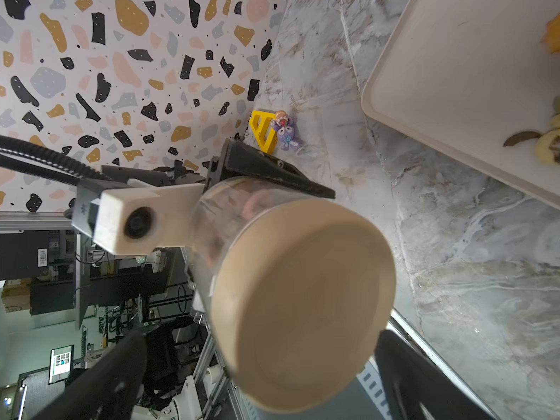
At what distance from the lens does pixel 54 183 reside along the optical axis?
54.7 centimetres

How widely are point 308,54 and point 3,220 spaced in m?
0.782

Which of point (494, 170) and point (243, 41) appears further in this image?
point (243, 41)

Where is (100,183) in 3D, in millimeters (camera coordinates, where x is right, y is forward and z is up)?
(-105, 131, 15)

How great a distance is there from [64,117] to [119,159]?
13.8 cm

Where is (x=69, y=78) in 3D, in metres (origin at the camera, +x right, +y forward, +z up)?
(-0.451, 0.471, 0.263)

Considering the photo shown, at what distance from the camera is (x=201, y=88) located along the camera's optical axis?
2.035ft

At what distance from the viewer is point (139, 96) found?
55.5 centimetres

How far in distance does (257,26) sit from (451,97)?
0.518 metres

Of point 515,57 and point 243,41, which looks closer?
point 515,57

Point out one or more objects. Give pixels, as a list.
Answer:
- tan lid [301,306]

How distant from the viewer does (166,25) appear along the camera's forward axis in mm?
513

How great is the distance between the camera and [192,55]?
0.570 m

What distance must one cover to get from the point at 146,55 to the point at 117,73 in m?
0.077

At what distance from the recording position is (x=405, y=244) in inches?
13.33

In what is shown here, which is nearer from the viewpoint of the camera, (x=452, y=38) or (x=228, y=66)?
(x=452, y=38)

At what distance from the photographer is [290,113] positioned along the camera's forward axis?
52.5 centimetres

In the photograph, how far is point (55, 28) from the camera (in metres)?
0.426
